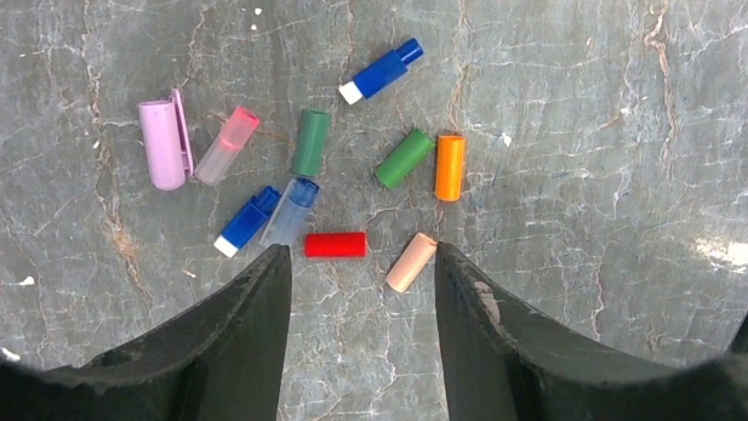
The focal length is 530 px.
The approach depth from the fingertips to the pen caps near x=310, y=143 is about 9 cm.
